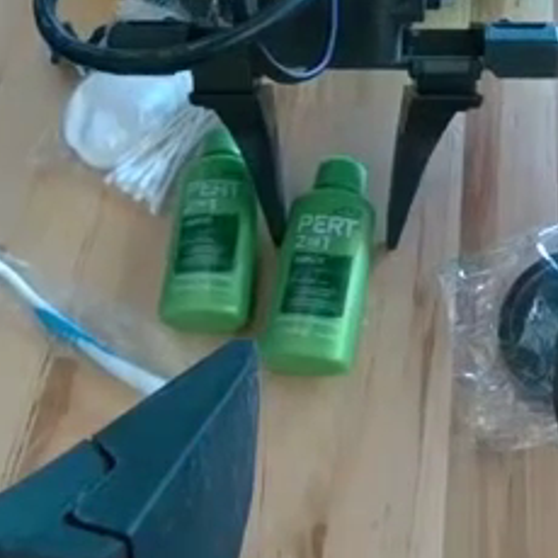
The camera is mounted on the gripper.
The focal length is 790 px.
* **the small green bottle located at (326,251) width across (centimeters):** 3.8
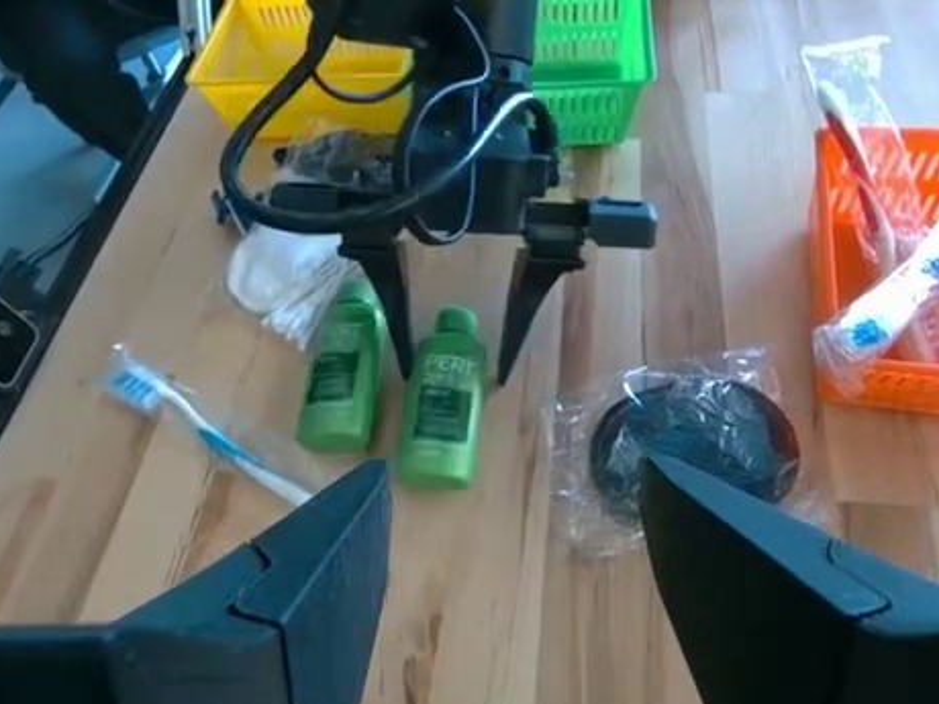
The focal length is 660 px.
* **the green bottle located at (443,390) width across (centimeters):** 3.8
